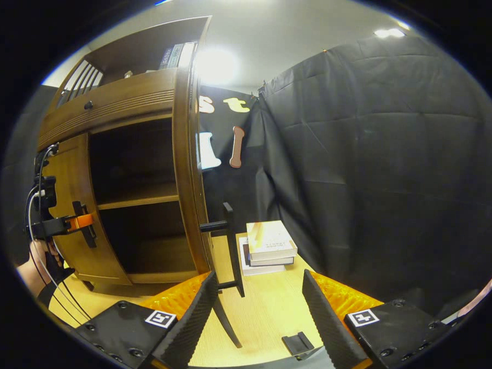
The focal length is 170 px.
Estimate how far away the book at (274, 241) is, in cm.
66.0
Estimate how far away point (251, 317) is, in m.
0.393
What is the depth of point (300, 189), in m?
1.133
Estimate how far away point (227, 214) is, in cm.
16.0
